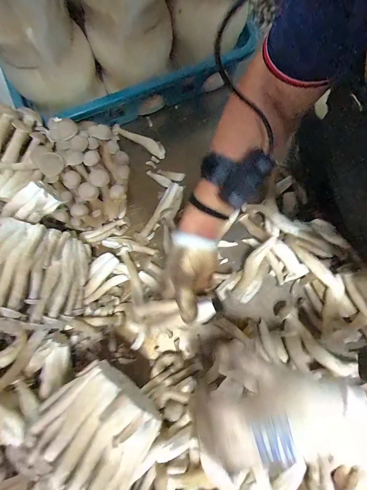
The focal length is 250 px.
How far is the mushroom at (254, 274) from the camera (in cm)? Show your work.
Opposite edges: (272, 236), (243, 303)
Real size: about 12.4 cm
Size in pixels = sqrt((272 - 243)^2 + (303 - 236)^2) = 73 px
Distance = focal length * real size / size in pixels = 250 * 12.4 / 73 = 42.5 cm
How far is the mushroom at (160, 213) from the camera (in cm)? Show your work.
Opposite edges: (181, 185), (143, 243)
Real size: about 12.4 cm
Size in pixels = sqrt((181 - 143)^2 + (243 - 185)^2) = 69 px
Distance = focal length * real size / size in pixels = 250 * 12.4 / 69 = 44.9 cm
